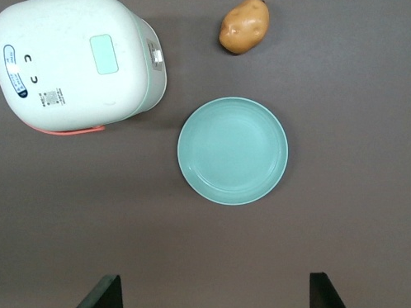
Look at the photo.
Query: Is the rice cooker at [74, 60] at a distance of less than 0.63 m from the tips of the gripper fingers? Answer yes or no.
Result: yes
